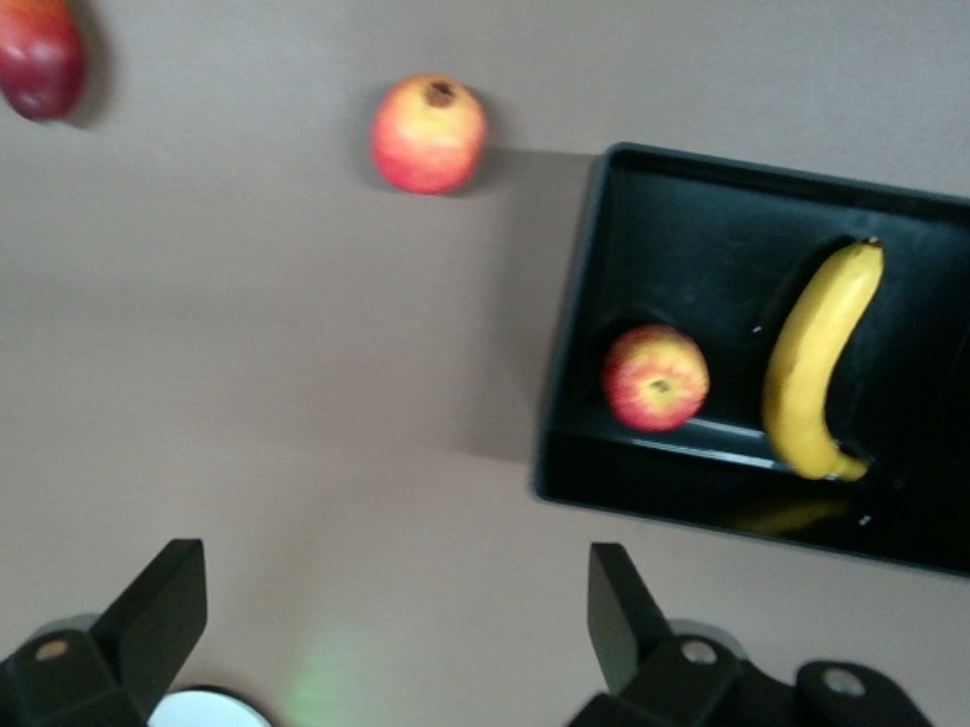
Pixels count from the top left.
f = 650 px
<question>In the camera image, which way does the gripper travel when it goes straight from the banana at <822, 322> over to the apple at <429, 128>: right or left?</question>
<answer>Left.</answer>
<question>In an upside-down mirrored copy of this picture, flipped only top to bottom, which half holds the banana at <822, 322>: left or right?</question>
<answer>Right.</answer>
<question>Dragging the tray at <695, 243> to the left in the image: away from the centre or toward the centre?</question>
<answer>Toward the centre.</answer>
